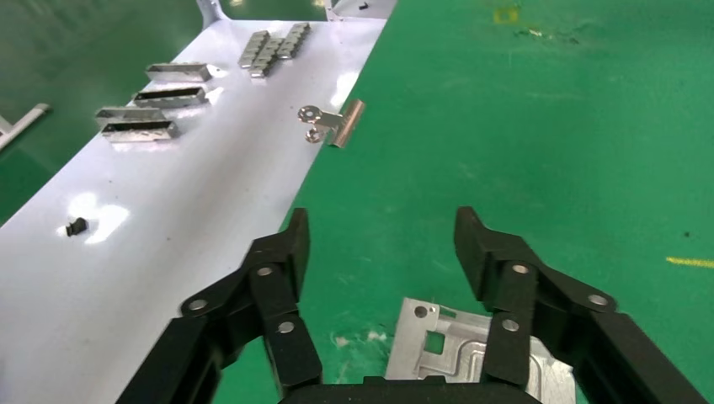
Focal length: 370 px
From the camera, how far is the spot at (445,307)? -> Depth: 247 mm.
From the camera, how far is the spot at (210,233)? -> Depth: 456 mm.
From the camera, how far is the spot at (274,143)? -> Depth: 548 mm.
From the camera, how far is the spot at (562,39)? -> Depth: 438 mm.
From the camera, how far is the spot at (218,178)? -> Depth: 514 mm.
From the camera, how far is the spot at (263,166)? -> Depth: 520 mm.
